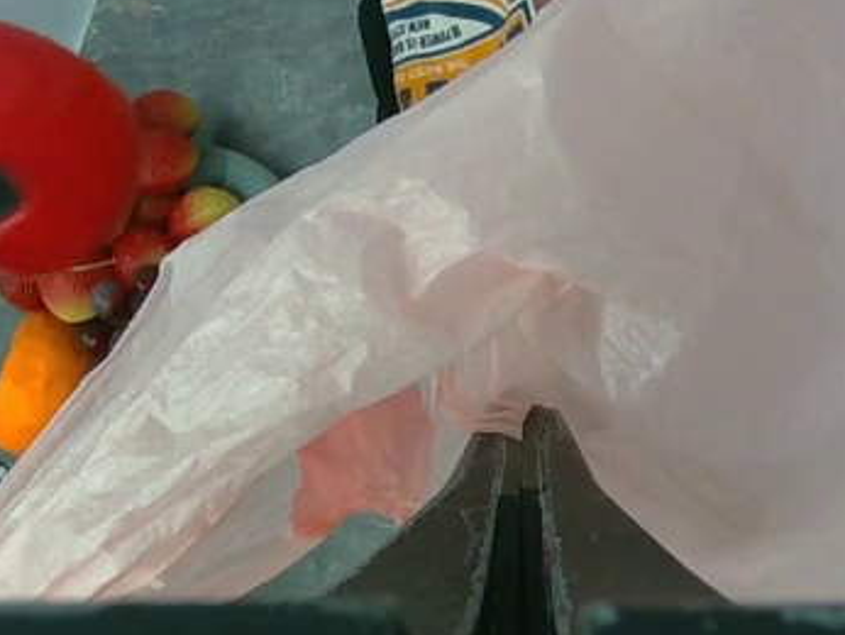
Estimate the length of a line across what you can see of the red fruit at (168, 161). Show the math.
Physical size: about 3.5 cm
Edge pixels: (168, 130), (168, 194)
Size in the image = 194 - 130 = 64 px
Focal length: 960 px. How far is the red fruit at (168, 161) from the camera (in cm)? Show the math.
Depth = focal length * physical size / size in the image = 960 * 3.5 / 64 = 52.5 cm
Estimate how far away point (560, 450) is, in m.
0.125
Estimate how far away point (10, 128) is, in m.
0.256
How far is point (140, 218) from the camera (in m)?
0.522
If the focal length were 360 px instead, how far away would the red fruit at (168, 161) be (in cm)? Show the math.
Depth = focal length * physical size / size in the image = 360 * 3.5 / 64 = 19.7 cm
